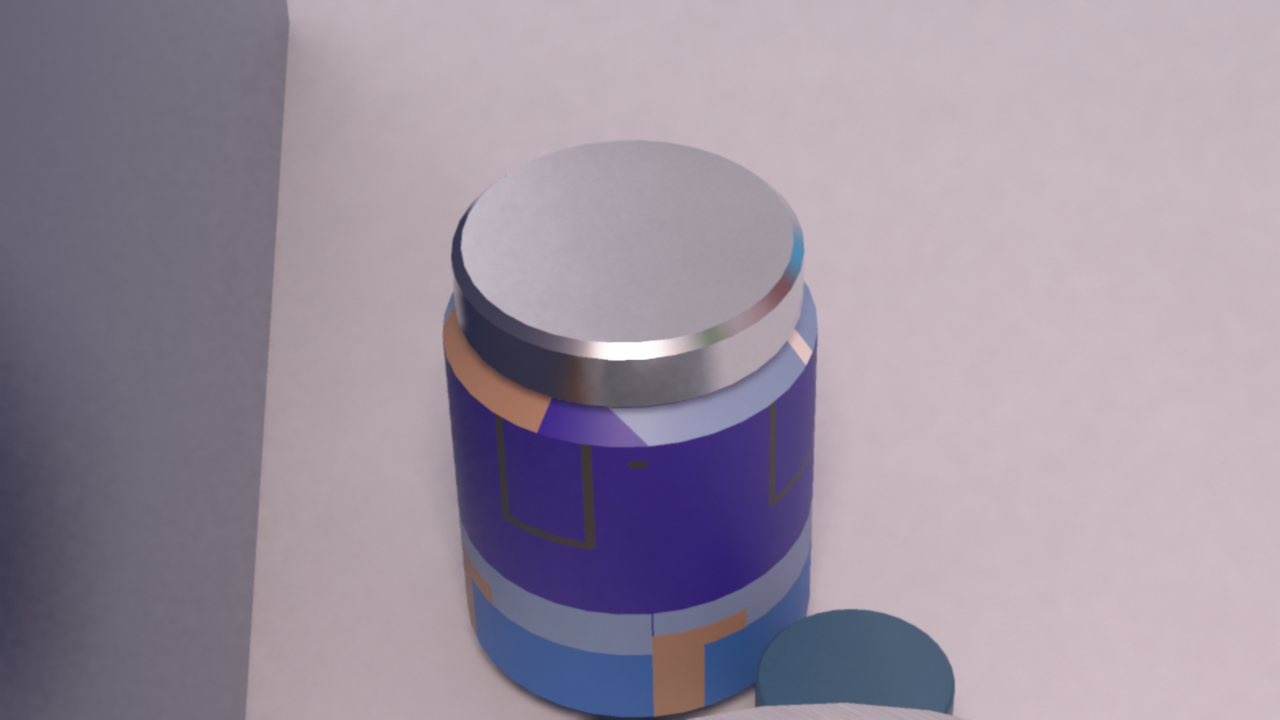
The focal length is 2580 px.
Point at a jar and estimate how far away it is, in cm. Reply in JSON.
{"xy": [632, 424], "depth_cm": 45.9}
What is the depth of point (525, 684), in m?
0.51
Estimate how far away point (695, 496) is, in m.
0.47
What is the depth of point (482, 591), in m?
0.51
